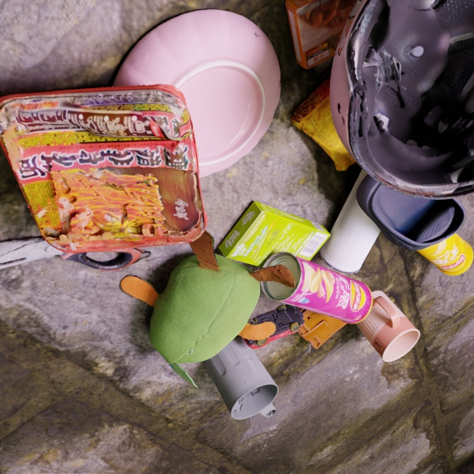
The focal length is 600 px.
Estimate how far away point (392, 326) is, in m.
1.056
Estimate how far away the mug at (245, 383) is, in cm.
97.7
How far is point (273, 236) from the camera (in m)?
0.832
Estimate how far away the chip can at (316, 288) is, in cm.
89.5
